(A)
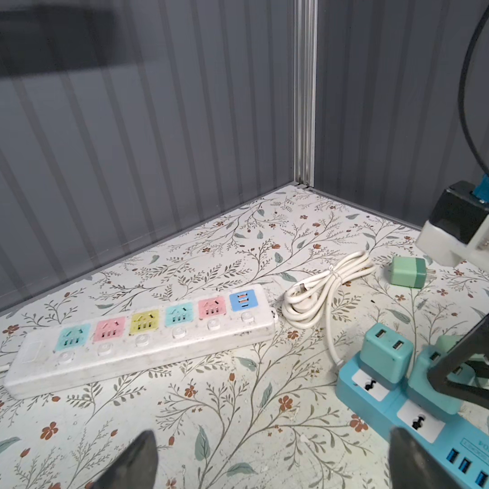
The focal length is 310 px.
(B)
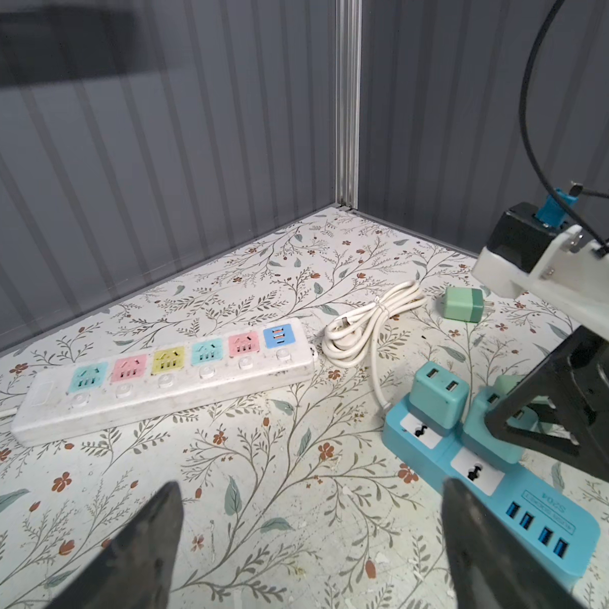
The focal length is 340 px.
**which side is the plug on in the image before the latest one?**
right

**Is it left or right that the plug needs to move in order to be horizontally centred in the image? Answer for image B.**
left

